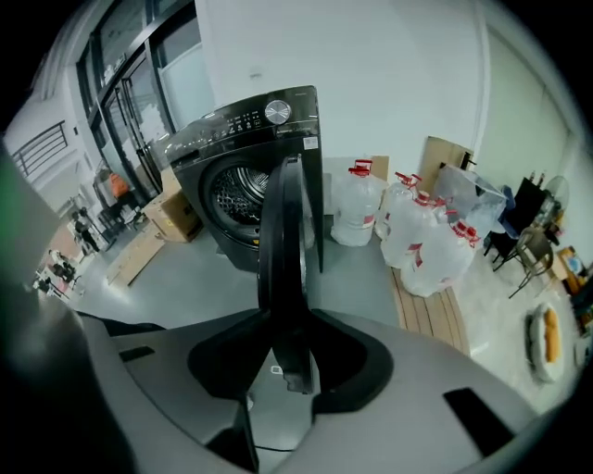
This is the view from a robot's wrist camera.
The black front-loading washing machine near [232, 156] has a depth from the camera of 15 inches.
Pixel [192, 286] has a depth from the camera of 35 inches.
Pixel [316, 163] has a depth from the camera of 15 inches.
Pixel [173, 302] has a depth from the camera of 32 inches.
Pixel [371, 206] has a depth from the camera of 28 inches.
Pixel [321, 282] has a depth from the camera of 31 inches.
